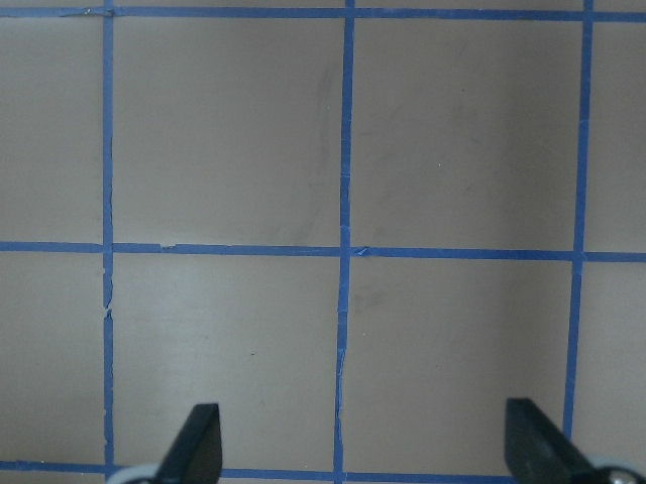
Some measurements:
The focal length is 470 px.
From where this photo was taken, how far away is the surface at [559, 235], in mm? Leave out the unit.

472

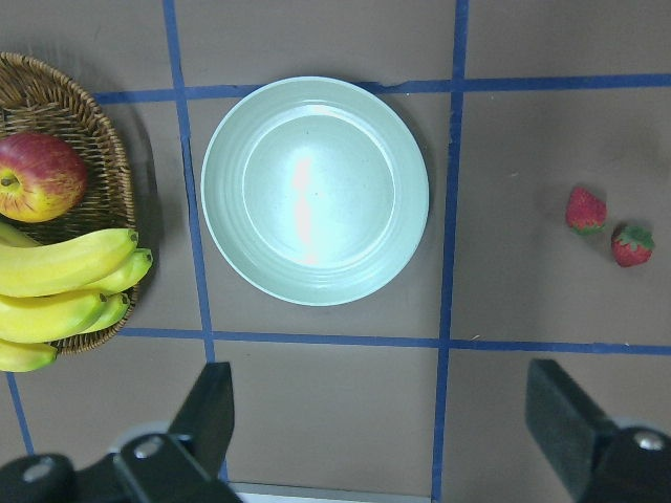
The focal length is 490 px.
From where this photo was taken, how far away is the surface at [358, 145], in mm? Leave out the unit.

418

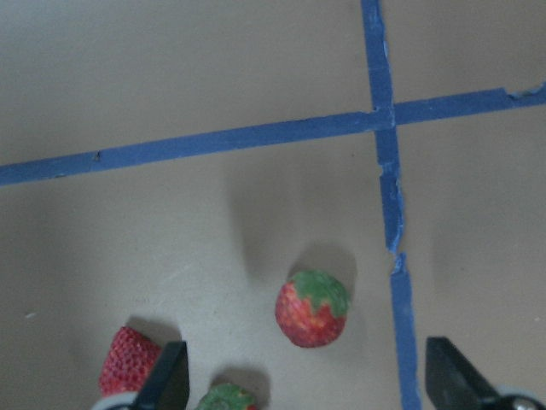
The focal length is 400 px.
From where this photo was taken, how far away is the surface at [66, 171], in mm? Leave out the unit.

195

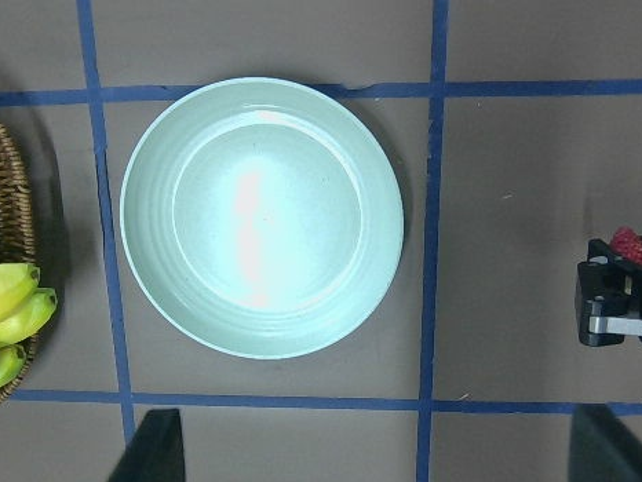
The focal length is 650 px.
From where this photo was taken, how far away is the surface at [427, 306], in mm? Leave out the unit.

475

